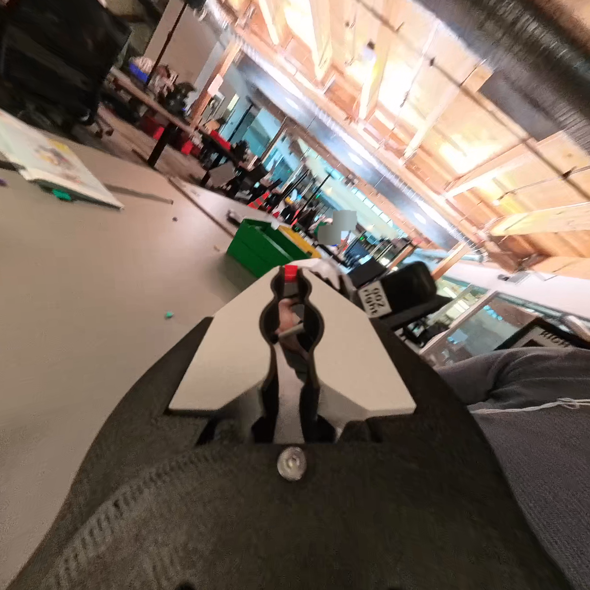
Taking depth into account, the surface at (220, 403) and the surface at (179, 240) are 0.51 m apart.
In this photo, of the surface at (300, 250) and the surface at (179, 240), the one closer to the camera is the surface at (179, 240).
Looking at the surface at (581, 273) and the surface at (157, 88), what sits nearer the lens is the surface at (157, 88).
